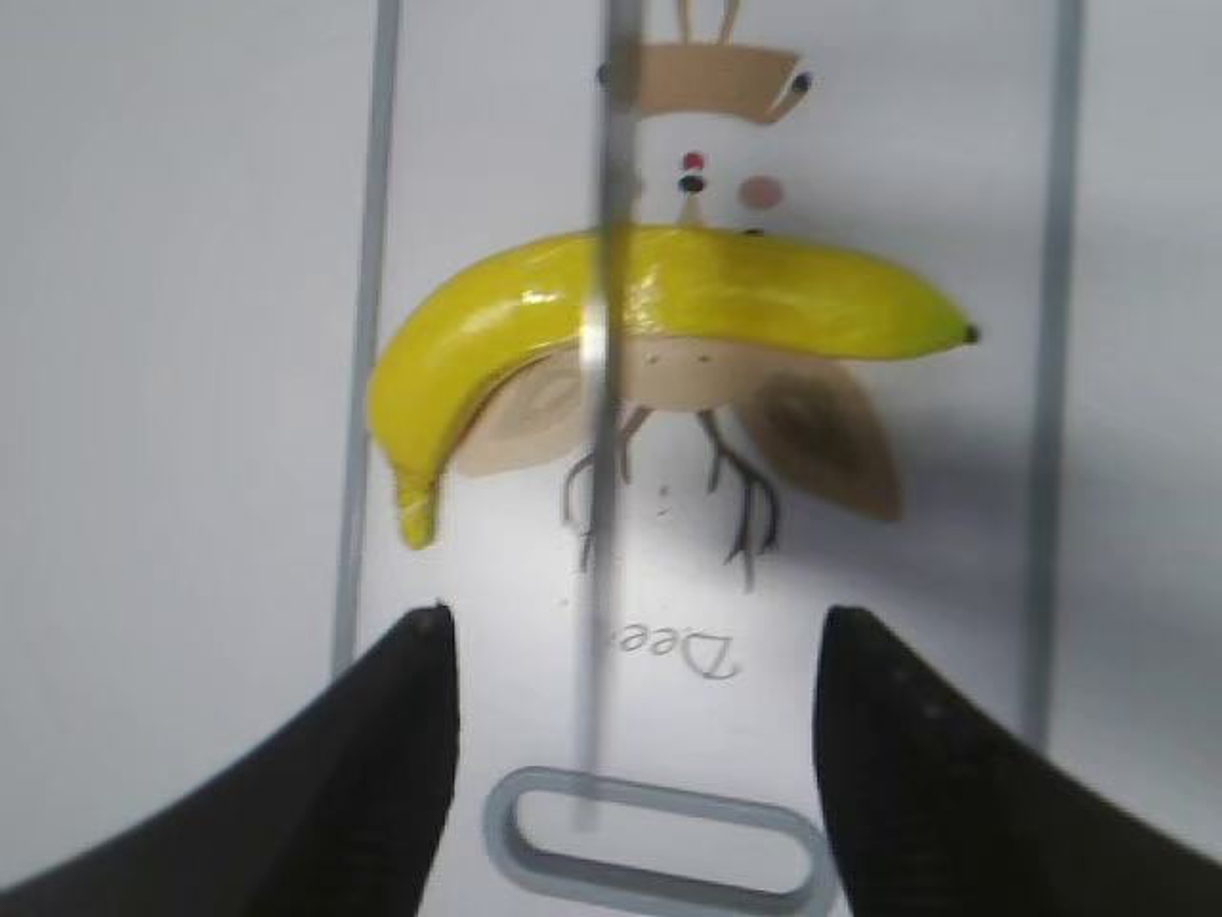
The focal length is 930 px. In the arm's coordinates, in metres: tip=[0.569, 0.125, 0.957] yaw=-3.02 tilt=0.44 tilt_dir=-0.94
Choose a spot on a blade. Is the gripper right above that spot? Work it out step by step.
Blade: pixel (596, 325)
Spot straight below the gripper: (750, 549)
Error right in the image ≈ -0.041 m
Error up in the image ≈ 0.066 m
Image right, in the arm's axes = (cos(yaw), sin(yaw)) = (cos(-3.02), sin(-3.02)) = (-0.993, -0.121)
Image up, in the arm's axes = (-sin(yaw), cos(yaw)) = (0.121, -0.993)
Move = error right · image right + error up · image up = -0.041 · (-0.993, -0.121) + 0.066 · (0.121, -0.993) = (0.049, -0.061) m
New position = tip + move = (0.569, 0.125) + (0.049, -0.061) = (0.618, 0.064) m
Length of the move = √(0.049² + (-0.061)²) = 0.078 m
Lined up (within 0.02 m)? 0.078 ≥ 0.02, so no
